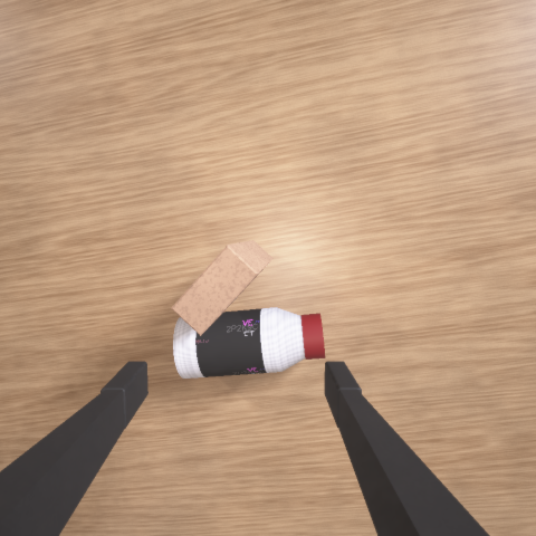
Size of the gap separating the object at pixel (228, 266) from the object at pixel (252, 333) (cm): 0.5 centimeters
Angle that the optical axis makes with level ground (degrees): 82 deg
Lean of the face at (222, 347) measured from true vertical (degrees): 81 deg
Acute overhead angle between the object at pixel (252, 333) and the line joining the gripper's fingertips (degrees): 7 deg
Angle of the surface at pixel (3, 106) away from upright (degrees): 90 deg
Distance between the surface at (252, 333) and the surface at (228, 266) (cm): 7.4 centimeters
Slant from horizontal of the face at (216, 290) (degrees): 0 deg
